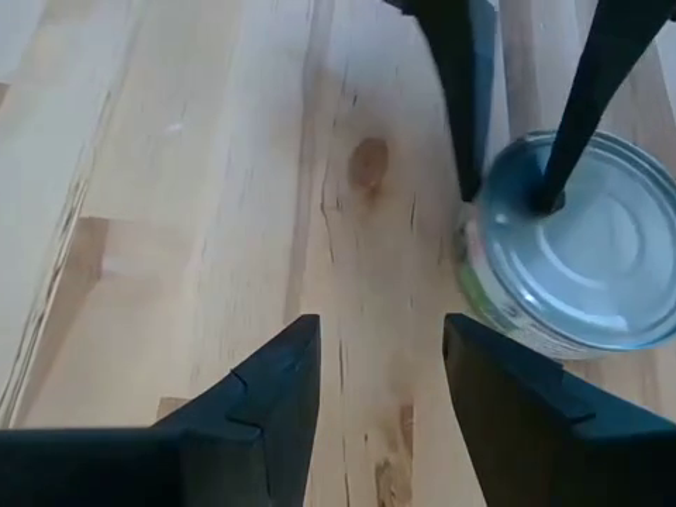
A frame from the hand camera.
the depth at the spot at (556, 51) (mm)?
235 millimetres.
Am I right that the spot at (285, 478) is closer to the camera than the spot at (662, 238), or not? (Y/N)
Y.
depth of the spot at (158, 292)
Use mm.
170 millimetres.
